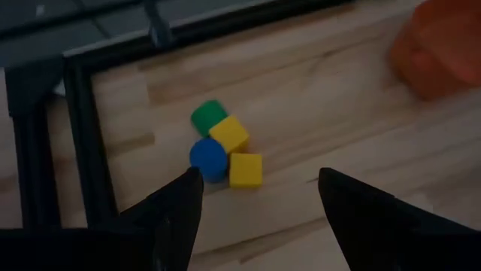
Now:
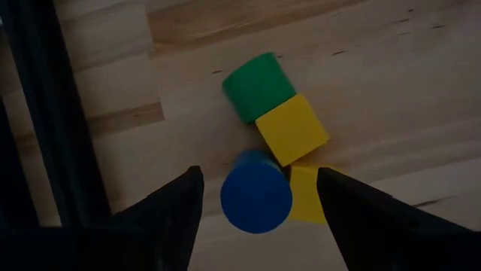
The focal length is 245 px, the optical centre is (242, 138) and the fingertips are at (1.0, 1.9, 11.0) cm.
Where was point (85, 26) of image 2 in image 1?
[109, 96]
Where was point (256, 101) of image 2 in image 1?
[209, 121]
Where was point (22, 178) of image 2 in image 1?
[55, 189]
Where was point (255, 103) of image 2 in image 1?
[208, 123]
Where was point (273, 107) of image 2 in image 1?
[218, 122]
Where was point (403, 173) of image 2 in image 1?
[302, 161]
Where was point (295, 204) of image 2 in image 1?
[235, 173]
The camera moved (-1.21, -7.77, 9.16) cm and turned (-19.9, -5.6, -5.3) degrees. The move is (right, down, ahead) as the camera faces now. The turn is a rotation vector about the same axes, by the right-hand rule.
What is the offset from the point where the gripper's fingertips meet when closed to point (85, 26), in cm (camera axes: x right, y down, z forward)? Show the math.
In image 1: (109, 96)
Lens distortion: small
Without the rotation = (109, 96) rotated by (19.9, 5.6, 5.3) degrees = (132, -9)
Disparity in x = 132 - 85 = 47 px
Pixels from centre = 132 - 242 = -110 px
Depth = (focal length * move right - pixels from centre * move ahead) / disparity = (245 * (-1.21) - (-110) * 9.16) / 47 = (-296.45 - (-1007.6)) / 47 = 711.15 / 47 = 15.1 cm
Right of the camera ~ -9.8 cm
Down from the camera ~ -7.0 cm
Offset = (right, down, depth) - fingertips = (-9.8, -7.0, 15.1) - (1.0, 1.9, 11.0) = (-10.8, -8.9, 4.1) cm
Between the fingers? no
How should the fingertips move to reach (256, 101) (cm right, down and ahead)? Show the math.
In image 1: (209, 121)
Lens distortion: small
Without the rotation = (209, 121) rotated by (19.9, 5.6, 5.3) degrees = (237, 28)
Disparity in y = 28 - 101 = -73 px
Pixels from centre = 28 - 138 = -110 px
Depth = (focal length * move down - pixels from centre * move ahead) / disparity = (245 * (-7.77) - (-110) * 9.16) / (-73) = (-1903.65 - (-1007.6)) / (-73) = -896.05 / (-73) = 12.3 cm
Right of the camera = (x - centre x) * depth / focal length = (256 - 242) * 12.3 / 245 = 0.7 cm
Down from the camera = (y - centre y) * depth / focal length = (101 - 138) * 12.3 / 245 = -1.9 cm
Offset = (right, down, depth) - fingertips = (0.7, -1.9, 12.3) - (1.0, 1.9, 11.0) = (-0.3, -3.8, 1.3) cm
Between the fingers? no
